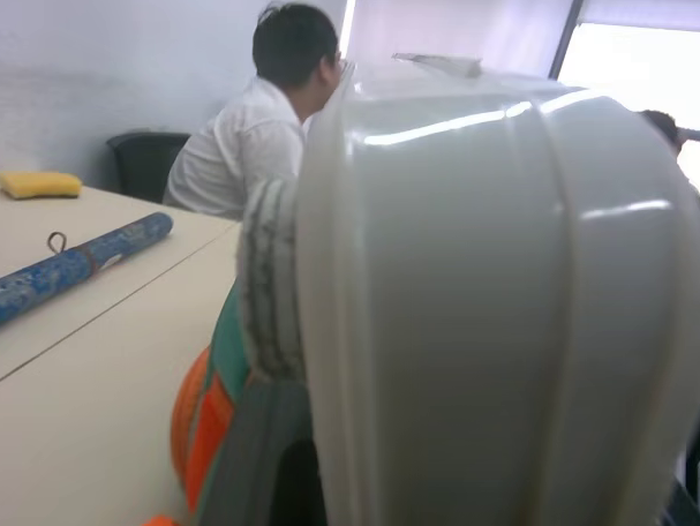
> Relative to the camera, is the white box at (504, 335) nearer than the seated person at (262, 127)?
yes
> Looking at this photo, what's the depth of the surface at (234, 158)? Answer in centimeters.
88.7 centimeters
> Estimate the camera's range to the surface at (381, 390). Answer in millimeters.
50 millimeters
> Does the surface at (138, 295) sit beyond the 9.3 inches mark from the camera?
yes
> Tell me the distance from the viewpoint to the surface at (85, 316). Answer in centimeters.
42.1 centimeters
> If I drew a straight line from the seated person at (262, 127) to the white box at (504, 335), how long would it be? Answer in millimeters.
891 millimeters
